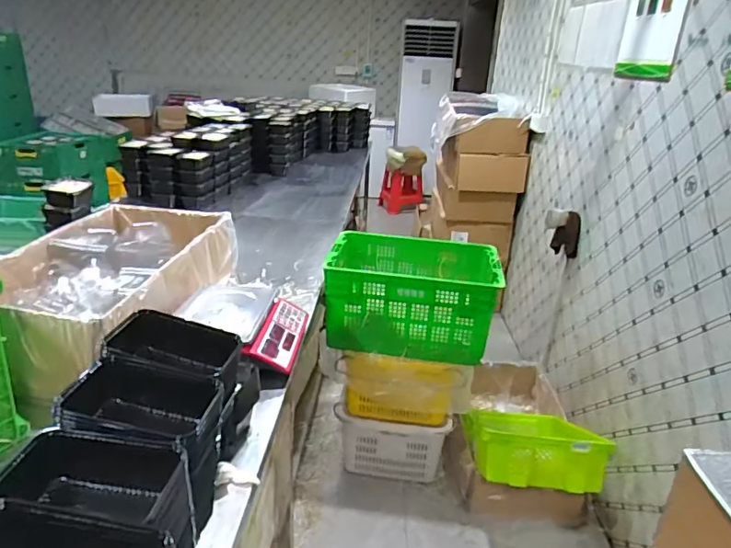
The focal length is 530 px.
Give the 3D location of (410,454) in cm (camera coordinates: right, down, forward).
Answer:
(17.9, 72.7, 211.1)

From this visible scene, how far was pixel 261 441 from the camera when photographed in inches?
42.00

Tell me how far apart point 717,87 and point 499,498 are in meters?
1.52

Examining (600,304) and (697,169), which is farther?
(600,304)

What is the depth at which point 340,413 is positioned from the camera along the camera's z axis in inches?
83.20

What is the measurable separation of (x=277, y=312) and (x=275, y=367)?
0.784 ft

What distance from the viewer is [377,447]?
213.7cm

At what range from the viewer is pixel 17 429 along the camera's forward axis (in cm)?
102.2

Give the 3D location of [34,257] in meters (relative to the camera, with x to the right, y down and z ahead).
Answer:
(-0.896, -0.044, 1.421)

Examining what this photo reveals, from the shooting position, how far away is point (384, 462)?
7.102 feet

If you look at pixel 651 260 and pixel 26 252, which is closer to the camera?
pixel 26 252

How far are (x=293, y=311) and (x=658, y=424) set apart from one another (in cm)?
136.0

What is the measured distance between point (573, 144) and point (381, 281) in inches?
50.47

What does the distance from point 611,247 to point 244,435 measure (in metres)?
1.65

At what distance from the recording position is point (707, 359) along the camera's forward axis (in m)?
1.54

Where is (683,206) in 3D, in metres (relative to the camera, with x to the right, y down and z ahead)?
(0.945, -0.201, 1.561)

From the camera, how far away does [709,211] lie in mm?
1443

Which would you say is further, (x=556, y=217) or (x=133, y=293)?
(x=556, y=217)

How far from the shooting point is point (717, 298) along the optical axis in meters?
1.45

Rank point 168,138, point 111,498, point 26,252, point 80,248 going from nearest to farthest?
point 111,498 → point 26,252 → point 80,248 → point 168,138

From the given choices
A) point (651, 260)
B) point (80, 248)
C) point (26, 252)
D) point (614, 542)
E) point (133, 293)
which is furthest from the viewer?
point (614, 542)

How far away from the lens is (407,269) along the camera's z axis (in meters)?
2.19

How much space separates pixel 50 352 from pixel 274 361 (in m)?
0.47
